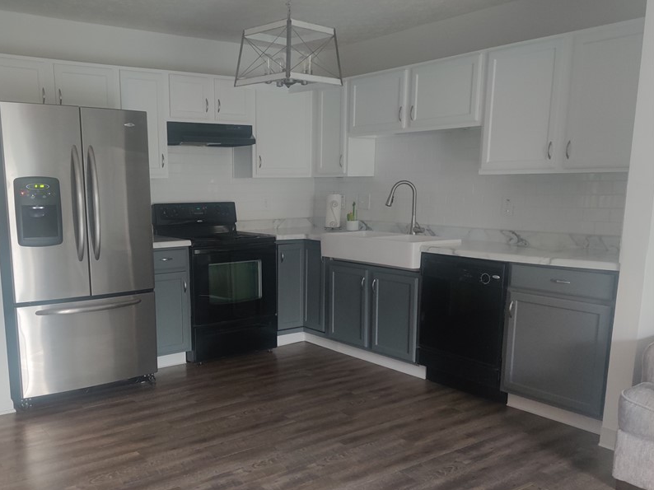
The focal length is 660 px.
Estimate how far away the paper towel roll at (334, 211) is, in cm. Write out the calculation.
Edge pixels: (334, 193), (332, 229)
Real size ≈ 31.2 cm
Size in the image = √((334 − 332)² + (229 − 193)²) = 36 px
Depth = focal length × real size / size in the image = 660 × 31.2 / 36 = 572.0 cm
